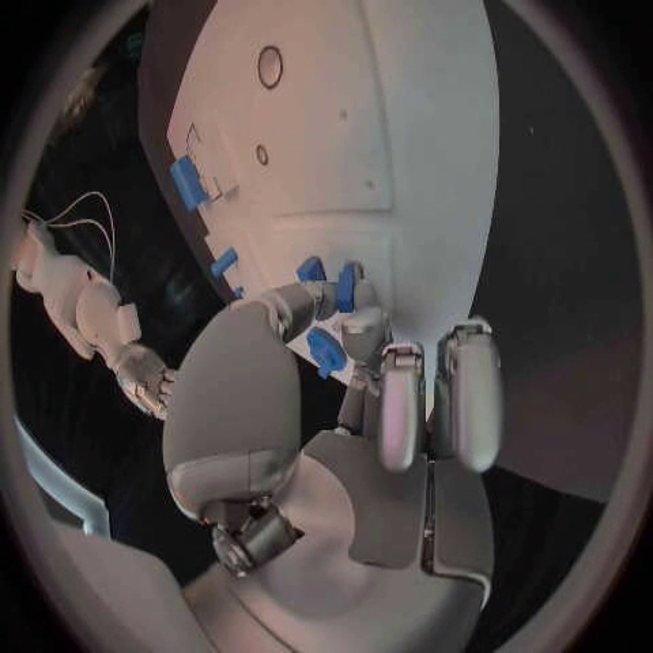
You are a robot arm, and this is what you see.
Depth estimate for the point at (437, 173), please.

6.9 cm

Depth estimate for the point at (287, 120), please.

8.7 cm

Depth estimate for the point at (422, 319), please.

12.5 cm

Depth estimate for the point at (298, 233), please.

14.7 cm

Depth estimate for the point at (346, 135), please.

7.7 cm

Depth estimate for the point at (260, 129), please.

10.0 cm

